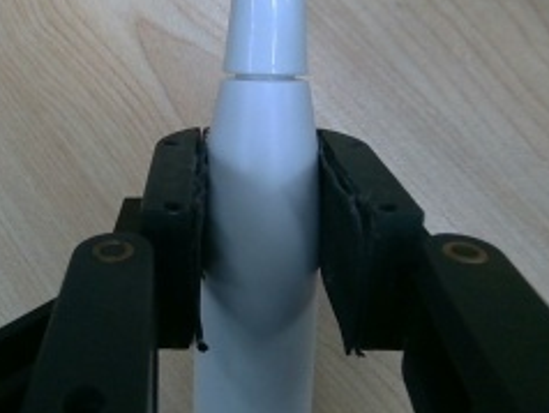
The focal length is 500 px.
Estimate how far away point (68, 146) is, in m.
0.15
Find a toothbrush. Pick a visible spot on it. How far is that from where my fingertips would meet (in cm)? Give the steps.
Where the fingertips would meet: pixel (253, 167), depth ≈ 11.2 cm
Toothbrush: pixel (252, 370), depth ≈ 9.5 cm
Forward = object depth - fingertip depth = 9.5 - 11.2 = -1.7 cm
Right of the fingertips ≈ -0.1 cm
Down from the fingertips ≈ 3.8 cm
Distance = √(forward² + right² + down²) = √((-1.7)² + (-0.1)² + 3.8²) = 4.2 cm
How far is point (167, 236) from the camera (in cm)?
7.5
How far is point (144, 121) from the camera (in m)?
0.15
